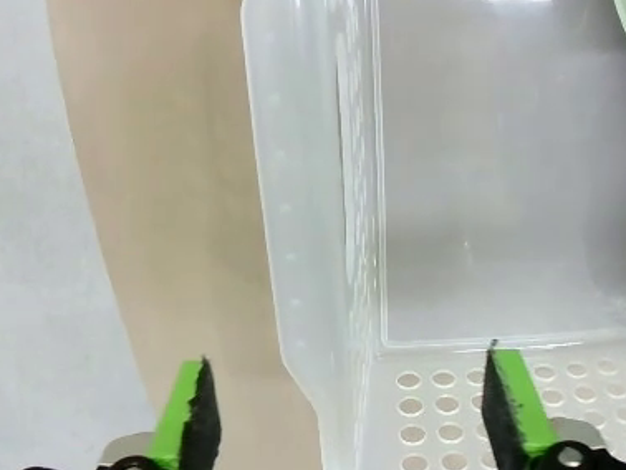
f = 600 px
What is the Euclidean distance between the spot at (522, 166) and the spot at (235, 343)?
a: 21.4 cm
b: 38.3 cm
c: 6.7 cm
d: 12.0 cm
d

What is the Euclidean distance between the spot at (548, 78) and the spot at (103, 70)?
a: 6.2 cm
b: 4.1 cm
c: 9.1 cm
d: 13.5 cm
d

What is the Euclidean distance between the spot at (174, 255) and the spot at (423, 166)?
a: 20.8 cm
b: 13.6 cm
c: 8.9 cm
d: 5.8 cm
c

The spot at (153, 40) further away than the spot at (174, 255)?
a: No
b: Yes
a

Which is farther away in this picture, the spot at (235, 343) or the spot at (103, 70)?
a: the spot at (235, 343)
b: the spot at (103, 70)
a

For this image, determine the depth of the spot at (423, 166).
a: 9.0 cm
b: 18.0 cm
b

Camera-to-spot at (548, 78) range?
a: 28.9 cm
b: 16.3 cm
b

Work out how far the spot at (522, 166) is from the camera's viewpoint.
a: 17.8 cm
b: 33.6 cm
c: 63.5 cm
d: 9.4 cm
a

